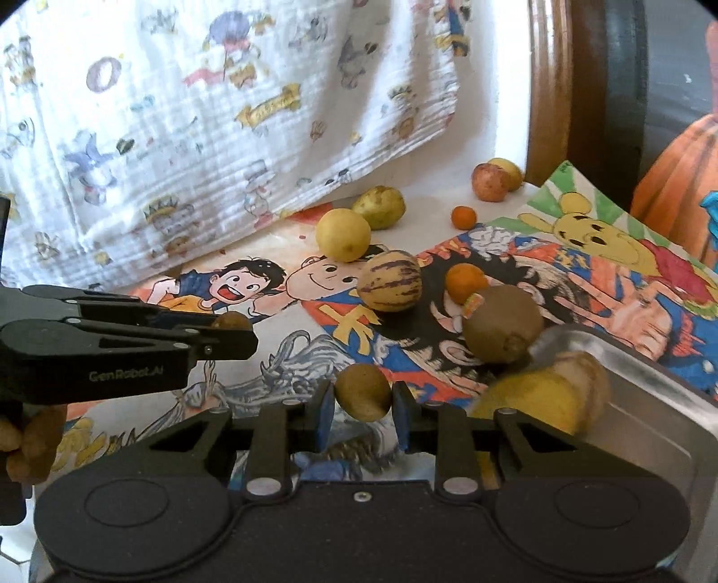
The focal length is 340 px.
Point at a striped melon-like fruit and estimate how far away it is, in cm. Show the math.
Position in the image: (390, 280)
Opposite edges: (357, 281), (421, 281)
Span in pixels = 421 - 357 = 64 px
Actual span ≈ 4.9 cm
Distance from the camera = focal length * actual span / span in pixels = 340 * 4.9 / 64 = 26.0 cm
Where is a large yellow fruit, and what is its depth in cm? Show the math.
Position in the image: (342, 231)
Opposite edges: (317, 222), (367, 247)
Span in pixels = sqrt((367 - 317)^2 + (247 - 222)^2) = 56 px
Actual span ≈ 5.6 cm
Distance from the camera = focal length * actual span / span in pixels = 340 * 5.6 / 56 = 34.0 cm
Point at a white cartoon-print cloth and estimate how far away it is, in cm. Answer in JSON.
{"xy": [165, 128], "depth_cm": 23.0}
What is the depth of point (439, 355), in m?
0.234
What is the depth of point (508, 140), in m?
0.512
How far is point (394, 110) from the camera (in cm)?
35.5
